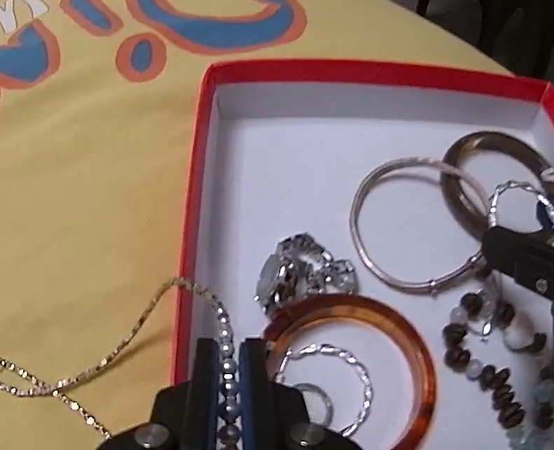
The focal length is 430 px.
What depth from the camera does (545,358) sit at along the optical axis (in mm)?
160

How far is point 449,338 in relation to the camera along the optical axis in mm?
165

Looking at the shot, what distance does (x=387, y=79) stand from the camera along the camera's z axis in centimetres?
21.7

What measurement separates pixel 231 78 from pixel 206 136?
4.1 centimetres

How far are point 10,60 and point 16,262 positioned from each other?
0.180m

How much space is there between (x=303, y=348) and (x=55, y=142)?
17.4 centimetres

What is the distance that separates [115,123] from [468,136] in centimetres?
19.7

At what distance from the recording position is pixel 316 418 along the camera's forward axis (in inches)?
5.94

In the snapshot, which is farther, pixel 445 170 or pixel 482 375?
pixel 445 170

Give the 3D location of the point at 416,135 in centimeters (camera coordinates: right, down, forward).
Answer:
(7.9, -5.0, 23.1)

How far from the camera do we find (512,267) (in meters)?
0.150

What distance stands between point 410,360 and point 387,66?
146mm

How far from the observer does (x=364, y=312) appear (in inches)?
6.67

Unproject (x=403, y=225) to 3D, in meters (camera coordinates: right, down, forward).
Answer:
(0.060, 0.000, 0.199)

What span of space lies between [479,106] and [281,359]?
181mm

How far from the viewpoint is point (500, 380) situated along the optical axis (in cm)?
15.2

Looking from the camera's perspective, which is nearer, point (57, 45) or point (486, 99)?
point (486, 99)

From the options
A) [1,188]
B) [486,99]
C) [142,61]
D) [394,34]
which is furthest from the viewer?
[394,34]

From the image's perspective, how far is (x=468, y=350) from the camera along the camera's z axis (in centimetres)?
15.9

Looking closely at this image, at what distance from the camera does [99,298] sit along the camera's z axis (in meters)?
0.171

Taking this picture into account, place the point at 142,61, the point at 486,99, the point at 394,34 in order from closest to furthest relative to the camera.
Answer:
the point at 486,99 → the point at 142,61 → the point at 394,34

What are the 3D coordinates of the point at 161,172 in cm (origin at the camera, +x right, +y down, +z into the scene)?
(-5.7, -2.7, 20.9)
